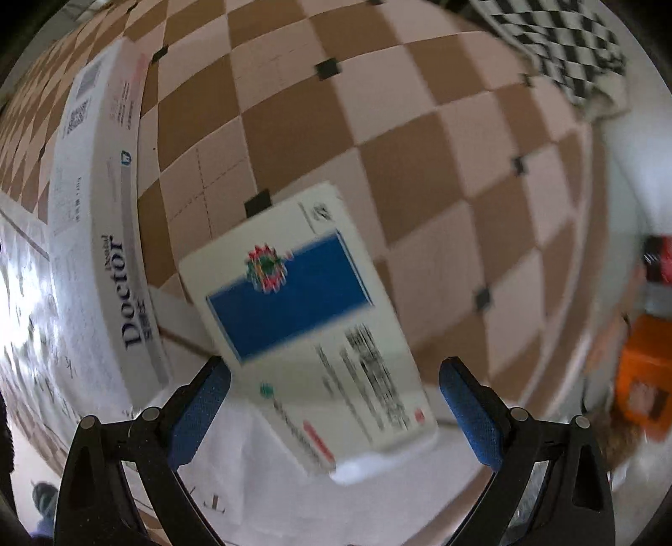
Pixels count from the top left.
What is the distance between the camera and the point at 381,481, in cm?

approx. 13.0 cm

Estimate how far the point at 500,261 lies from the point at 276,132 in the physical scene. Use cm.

approx. 13.0 cm

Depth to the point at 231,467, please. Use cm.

approx. 12.2 cm

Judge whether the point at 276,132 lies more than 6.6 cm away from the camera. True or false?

true

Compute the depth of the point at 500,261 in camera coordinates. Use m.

approx. 0.119 m

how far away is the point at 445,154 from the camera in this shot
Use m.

approx. 0.112 m

